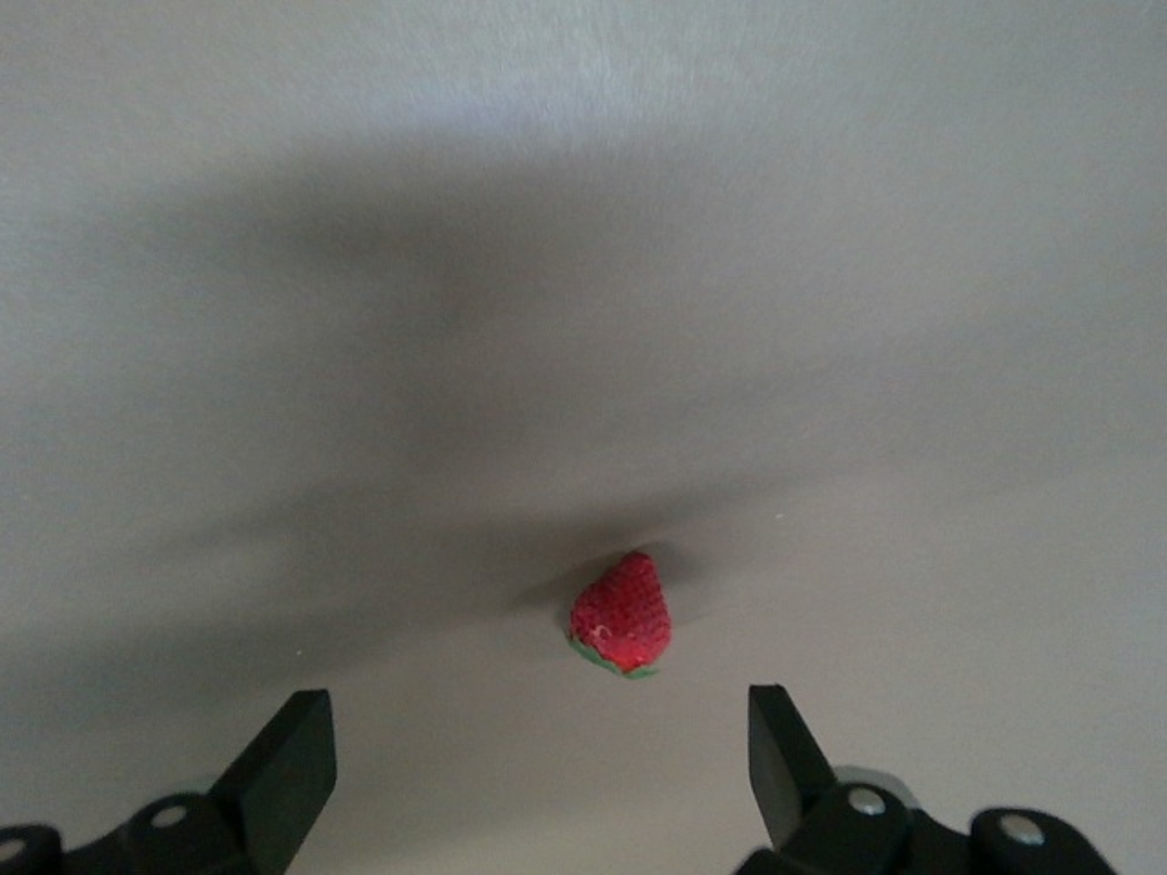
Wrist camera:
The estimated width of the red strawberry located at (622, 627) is 3.0 centimeters.
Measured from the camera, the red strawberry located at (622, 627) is 21.3 centimeters away.
